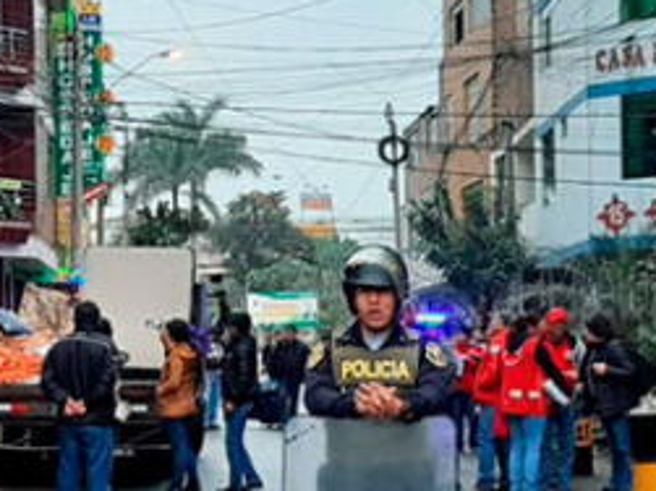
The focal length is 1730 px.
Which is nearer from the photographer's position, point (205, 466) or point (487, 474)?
point (487, 474)

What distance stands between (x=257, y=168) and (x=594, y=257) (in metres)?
39.2

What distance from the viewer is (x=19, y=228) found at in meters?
41.0

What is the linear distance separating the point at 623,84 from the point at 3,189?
1482 cm

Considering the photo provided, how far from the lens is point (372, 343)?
6752mm

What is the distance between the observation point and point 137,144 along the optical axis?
71315 millimetres

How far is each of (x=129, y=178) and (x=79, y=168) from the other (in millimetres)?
32625

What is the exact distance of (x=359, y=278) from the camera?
6681mm

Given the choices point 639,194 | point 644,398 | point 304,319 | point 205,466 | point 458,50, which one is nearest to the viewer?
point 644,398

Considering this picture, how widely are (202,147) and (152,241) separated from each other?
1370 centimetres

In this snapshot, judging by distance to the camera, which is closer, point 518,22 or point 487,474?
point 487,474

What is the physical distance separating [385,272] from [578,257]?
32060 mm

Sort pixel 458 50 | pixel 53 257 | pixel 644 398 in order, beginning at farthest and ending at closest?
1. pixel 458 50
2. pixel 53 257
3. pixel 644 398

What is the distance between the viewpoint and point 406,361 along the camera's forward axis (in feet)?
21.7

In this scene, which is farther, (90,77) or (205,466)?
(90,77)

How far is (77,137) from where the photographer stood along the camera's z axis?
37.9 meters

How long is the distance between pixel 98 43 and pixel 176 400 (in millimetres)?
33660

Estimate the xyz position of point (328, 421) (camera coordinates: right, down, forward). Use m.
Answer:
(0.00, 0.65, 6.39)

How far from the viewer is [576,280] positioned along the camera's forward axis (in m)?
37.6

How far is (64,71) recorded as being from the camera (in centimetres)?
4514

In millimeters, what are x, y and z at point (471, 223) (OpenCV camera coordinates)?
(3538, -549, 42814)

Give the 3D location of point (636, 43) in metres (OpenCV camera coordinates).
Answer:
(6.67, -4.39, 37.72)

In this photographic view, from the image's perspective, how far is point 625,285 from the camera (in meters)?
23.3
